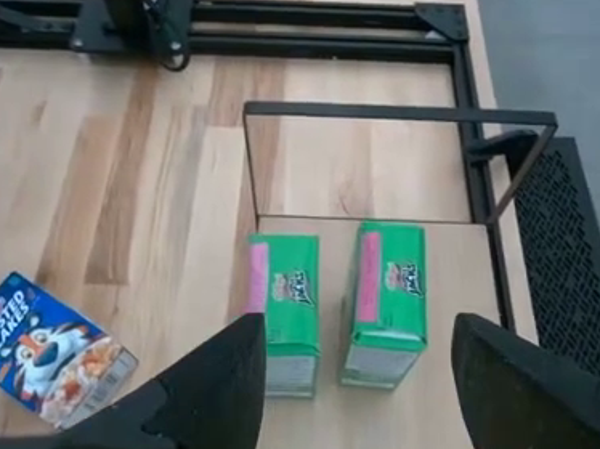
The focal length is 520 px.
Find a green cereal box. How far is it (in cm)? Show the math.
Location: (390, 308)
Endpoints: (351, 301), (426, 309)
Apparent span = √((426 − 351)² + (309 − 301)²) = 75 px
Actual span ≈ 4.1 cm
Distance from the camera = focal length × actual span ÷ apparent span = 520 × 4.1 ÷ 75 = 28.4 cm
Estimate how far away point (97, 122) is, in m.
0.547
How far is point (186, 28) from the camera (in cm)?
57.7
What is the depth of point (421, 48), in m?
0.588
